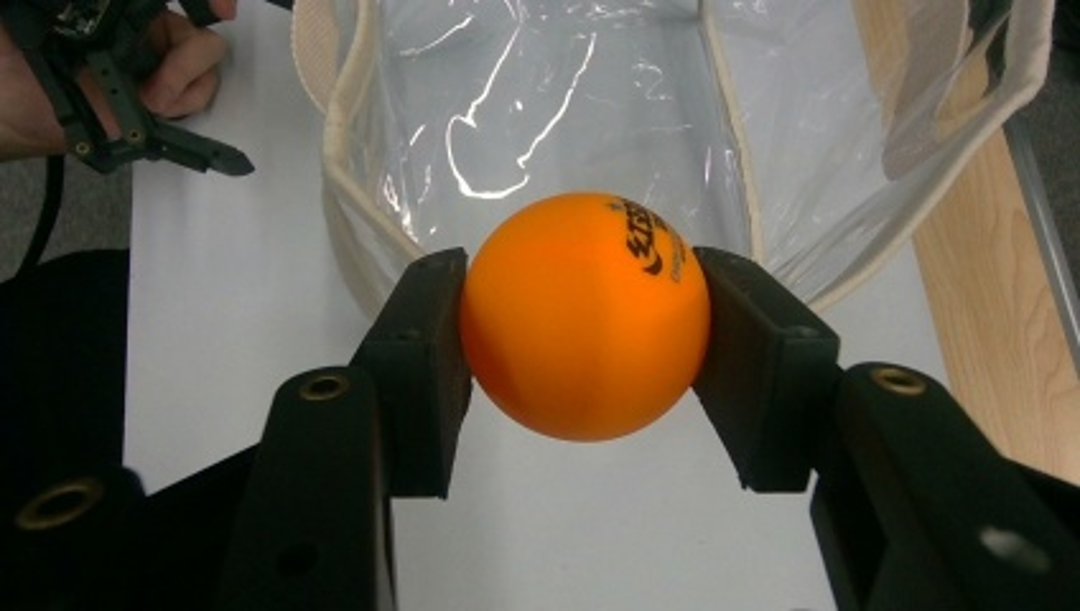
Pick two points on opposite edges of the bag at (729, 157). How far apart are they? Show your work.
Real size ≈ 15.8 cm
Edges: (324, 157), (966, 157)
Size in pixels = 966 - 324 = 642 px
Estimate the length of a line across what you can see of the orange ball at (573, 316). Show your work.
Real size ≈ 4.1 cm
Edges: (462, 316), (709, 316)
Size in pixels = 709 - 462 = 247 px
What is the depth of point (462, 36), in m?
0.375
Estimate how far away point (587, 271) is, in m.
0.085
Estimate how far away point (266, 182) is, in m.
0.355
